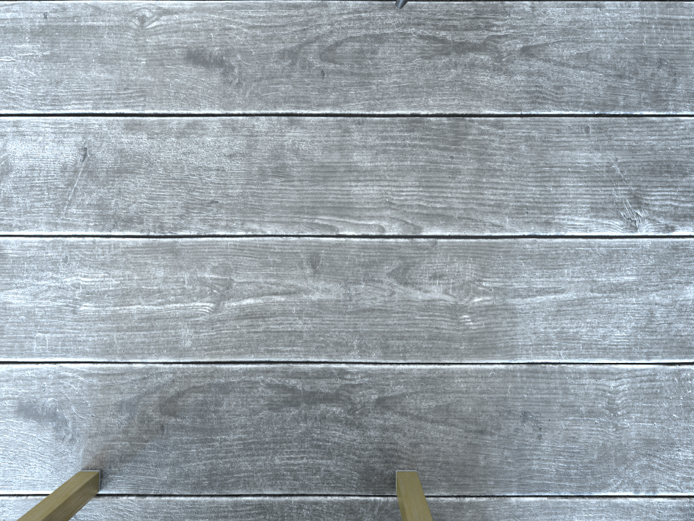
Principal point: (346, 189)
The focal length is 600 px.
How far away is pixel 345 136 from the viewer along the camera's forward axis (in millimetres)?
855

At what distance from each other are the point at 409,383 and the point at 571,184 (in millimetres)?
359

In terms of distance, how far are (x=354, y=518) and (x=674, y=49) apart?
0.80 metres

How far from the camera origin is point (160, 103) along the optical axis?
0.86 m

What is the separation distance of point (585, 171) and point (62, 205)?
74 centimetres

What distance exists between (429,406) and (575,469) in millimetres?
211

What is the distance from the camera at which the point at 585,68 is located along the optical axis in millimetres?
866

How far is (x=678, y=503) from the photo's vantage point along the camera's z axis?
79cm

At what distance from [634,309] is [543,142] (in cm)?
26

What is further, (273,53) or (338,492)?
(273,53)

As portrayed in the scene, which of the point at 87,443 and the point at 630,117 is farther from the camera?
the point at 630,117

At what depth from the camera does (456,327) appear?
822mm

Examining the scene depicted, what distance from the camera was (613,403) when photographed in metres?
0.81

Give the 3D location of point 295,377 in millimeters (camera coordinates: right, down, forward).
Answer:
(-71, 257, 815)

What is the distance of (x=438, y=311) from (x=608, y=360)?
0.79 feet

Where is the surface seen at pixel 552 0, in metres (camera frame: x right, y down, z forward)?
(0.31, -0.28, 0.89)

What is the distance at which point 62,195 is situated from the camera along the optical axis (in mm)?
844

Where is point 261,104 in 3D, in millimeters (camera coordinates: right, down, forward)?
(-123, -123, 860)

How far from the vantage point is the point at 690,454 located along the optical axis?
2.63 ft

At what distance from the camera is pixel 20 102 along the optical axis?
33.9 inches
